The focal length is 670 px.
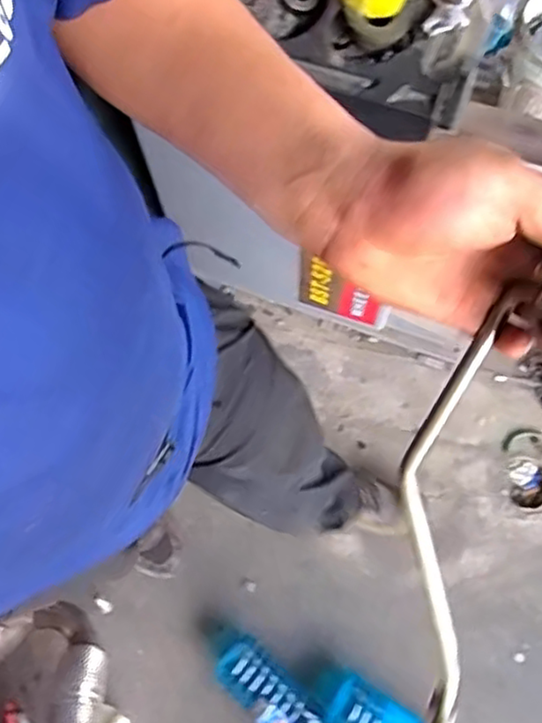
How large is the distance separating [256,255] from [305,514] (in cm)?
54.8

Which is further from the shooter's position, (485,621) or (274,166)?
(485,621)

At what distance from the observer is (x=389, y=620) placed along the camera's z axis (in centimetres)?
129.1

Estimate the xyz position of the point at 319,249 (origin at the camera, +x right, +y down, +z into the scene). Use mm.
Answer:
(24, -55, 322)

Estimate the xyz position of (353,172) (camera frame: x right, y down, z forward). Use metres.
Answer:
(0.036, -0.083, 0.288)

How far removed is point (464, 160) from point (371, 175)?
39mm

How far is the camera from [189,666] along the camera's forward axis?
1319 mm

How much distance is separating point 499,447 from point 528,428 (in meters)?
0.072

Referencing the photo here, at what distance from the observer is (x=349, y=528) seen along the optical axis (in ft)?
4.327

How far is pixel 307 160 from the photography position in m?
0.300

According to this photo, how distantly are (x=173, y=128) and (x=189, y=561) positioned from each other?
1130 mm

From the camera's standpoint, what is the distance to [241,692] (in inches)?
46.97

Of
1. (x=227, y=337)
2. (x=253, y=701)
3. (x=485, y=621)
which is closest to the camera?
(x=227, y=337)

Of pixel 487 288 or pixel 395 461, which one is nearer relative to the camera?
pixel 487 288

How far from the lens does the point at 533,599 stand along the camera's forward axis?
50.97 inches

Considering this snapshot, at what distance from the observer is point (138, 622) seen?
4.355 ft

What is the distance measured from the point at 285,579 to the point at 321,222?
1138 mm

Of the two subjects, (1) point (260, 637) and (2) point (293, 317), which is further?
(2) point (293, 317)

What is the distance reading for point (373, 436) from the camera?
1.402 m

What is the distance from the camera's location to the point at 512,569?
4.284 feet

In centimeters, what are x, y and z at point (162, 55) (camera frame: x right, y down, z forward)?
(-5.6, -15.9, 33.4)

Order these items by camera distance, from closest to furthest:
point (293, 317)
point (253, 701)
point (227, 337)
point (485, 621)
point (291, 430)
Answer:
point (227, 337) < point (291, 430) < point (253, 701) < point (485, 621) < point (293, 317)

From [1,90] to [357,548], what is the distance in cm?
119.9
